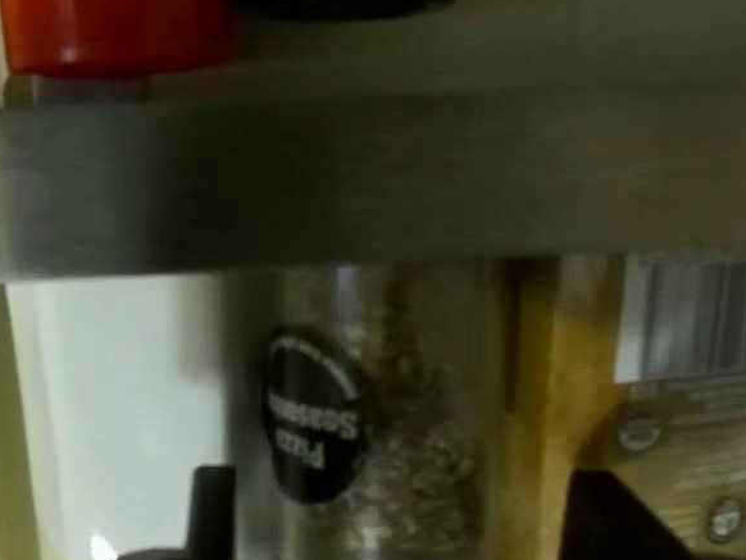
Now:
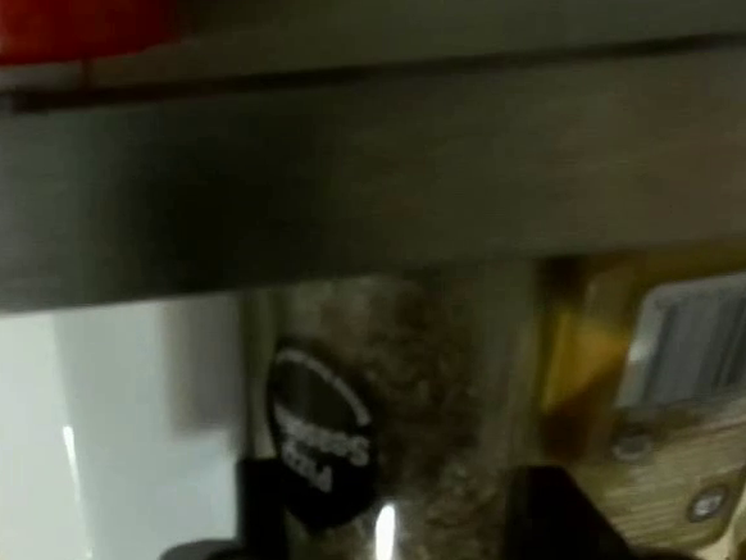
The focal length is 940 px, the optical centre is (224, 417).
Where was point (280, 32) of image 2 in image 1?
[318, 65]
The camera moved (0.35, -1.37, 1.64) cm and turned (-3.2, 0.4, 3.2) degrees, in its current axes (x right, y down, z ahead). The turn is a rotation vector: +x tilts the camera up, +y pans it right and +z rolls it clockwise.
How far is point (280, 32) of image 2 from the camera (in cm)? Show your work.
Same point in image 1: (318, 65)
Lens distortion: small
With the camera's turn undone = (318, 65) rotated by (3.2, -0.4, -3.2) degrees = (292, -1)
Shift in y = -1 - 32 = -33 px
Pixels from centre = -1 - 417 = -418 px
Depth = (focal length · move down - pixels from centre · move ahead) / shift = (940 · (-1.37) - (-418) · 1.64) / (-33) = (-1287.8 - (-685.52)) / (-33) = -602.28 / (-33) = 18.3 cm
